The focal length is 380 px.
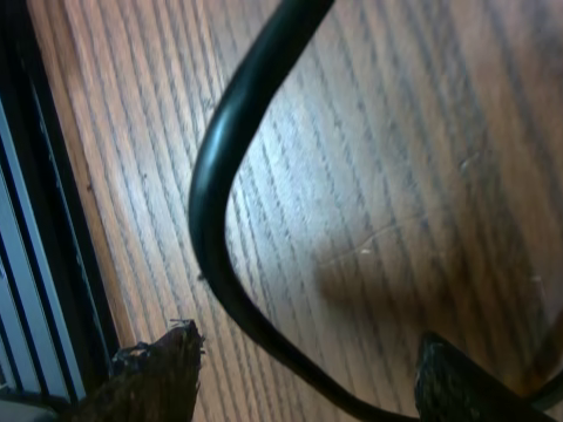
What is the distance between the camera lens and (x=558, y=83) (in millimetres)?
81

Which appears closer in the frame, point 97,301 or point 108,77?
point 108,77

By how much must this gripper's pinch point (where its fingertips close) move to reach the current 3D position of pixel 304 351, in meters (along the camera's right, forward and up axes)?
(0.000, 0.035, -0.013)

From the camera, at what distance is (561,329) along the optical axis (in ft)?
0.296

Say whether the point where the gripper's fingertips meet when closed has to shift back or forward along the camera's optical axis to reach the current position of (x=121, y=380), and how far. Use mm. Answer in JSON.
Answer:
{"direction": "back", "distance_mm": 27}

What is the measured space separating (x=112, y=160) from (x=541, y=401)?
165 mm

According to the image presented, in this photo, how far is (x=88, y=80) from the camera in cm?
15.4

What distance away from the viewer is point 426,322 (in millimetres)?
107

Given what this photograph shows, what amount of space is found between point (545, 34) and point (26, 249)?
193 millimetres

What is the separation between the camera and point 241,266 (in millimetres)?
136

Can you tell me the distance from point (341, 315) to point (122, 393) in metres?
0.073

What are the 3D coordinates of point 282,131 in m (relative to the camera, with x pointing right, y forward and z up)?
(0.001, 0.117, 0.024)

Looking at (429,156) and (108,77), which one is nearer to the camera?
(429,156)

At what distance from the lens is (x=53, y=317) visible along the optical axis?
16.9 centimetres

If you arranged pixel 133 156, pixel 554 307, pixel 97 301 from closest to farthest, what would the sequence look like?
pixel 554 307 → pixel 133 156 → pixel 97 301

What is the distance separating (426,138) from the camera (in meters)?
0.097

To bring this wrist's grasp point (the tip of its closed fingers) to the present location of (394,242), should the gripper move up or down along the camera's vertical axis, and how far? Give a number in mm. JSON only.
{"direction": "up", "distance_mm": 25}

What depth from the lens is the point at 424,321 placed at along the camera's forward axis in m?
0.107

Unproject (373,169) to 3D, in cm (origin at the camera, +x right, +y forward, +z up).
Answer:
(2.6, 10.6, 1.2)

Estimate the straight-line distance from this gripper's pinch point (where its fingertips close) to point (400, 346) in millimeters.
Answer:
34

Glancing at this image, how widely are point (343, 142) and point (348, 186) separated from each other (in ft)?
0.043

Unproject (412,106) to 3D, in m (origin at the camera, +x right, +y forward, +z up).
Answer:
(0.035, 0.098, 0.028)

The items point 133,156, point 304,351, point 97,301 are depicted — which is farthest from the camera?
point 97,301

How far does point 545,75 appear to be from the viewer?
0.269 feet

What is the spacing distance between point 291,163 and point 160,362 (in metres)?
0.067
